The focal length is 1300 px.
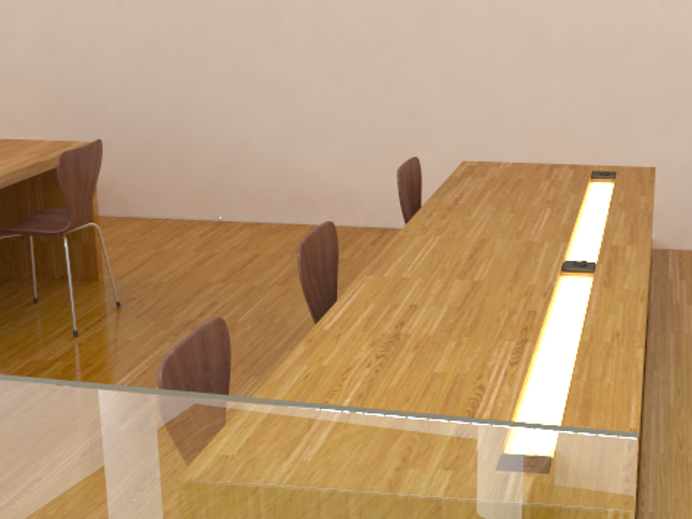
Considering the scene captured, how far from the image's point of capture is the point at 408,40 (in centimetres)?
656

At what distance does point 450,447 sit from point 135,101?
5.28 metres

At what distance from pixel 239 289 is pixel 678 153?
2306mm

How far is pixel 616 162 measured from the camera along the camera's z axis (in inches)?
254

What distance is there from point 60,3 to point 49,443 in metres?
5.11

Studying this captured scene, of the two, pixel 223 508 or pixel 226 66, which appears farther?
pixel 226 66

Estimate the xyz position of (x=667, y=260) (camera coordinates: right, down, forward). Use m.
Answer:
(1.22, 0.00, 4.86)

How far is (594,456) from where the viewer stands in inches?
74.6

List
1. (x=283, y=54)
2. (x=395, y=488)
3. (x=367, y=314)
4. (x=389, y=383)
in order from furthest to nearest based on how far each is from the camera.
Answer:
(x=283, y=54) → (x=367, y=314) → (x=389, y=383) → (x=395, y=488)

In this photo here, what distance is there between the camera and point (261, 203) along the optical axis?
694 centimetres

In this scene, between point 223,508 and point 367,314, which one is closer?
point 223,508

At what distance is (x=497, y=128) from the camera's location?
6552mm

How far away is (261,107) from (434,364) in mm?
4246

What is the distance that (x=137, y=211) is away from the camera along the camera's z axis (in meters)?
7.12

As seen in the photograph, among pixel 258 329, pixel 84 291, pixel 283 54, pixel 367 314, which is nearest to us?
pixel 367 314

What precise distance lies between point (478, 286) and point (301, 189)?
11.8 feet

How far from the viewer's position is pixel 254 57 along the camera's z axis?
676cm

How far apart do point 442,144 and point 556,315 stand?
11.7 ft

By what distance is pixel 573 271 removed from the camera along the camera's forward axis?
11.6 feet

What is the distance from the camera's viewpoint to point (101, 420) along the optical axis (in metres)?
2.14

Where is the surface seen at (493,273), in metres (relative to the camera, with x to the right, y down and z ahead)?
(0.39, 0.04, 3.47)

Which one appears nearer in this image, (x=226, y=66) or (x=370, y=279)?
(x=370, y=279)

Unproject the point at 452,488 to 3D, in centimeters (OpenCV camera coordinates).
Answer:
(16, 35, 198)
